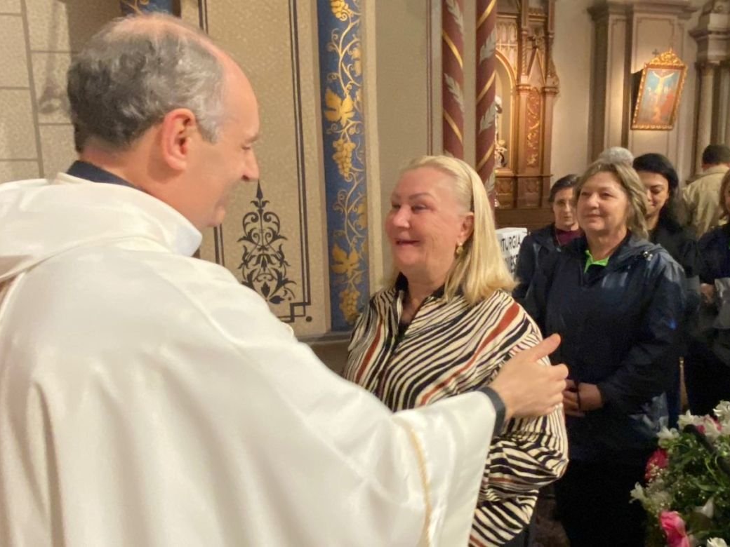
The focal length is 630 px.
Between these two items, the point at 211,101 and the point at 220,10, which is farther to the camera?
the point at 220,10

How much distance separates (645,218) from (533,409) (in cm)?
132

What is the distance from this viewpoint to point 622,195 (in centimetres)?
225

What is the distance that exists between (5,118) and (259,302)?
5.65 feet

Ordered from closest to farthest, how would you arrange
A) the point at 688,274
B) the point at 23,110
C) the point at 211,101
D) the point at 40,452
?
the point at 40,452 → the point at 211,101 → the point at 23,110 → the point at 688,274

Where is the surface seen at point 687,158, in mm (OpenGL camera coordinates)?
(4851, 1725, -9435)

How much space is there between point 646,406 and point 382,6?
1935 millimetres

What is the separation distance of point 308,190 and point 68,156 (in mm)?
890

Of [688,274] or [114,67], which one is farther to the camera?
[688,274]

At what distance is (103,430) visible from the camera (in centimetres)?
88

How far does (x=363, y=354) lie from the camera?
65.8 inches

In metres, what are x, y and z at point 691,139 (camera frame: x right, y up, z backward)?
(4.92, 2.03, -9.47)

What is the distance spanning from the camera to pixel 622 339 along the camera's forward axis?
215 centimetres

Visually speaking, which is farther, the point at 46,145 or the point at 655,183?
the point at 655,183

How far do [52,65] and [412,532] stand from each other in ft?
6.88

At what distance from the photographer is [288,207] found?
249 cm

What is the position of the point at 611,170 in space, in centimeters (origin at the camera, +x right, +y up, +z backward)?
(91, 38, -232)

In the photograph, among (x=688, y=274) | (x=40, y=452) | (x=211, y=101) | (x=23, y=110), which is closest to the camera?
(x=40, y=452)

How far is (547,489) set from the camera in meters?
3.18

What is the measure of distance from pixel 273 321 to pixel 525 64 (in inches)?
326

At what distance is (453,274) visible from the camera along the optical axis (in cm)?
165

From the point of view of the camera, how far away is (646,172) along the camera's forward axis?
9.84ft

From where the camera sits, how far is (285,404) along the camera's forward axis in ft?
2.98
